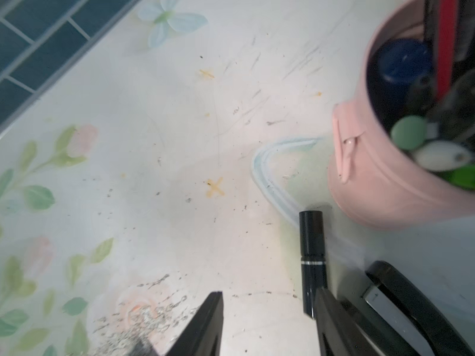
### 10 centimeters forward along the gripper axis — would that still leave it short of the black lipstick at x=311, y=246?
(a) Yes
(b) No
(b) No

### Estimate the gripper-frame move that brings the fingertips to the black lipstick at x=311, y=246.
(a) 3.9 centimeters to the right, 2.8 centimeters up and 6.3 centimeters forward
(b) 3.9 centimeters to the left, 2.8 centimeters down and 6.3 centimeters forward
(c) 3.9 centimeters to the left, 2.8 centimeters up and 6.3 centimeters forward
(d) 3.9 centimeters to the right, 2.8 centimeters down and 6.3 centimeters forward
(d) 3.9 centimeters to the right, 2.8 centimeters down and 6.3 centimeters forward

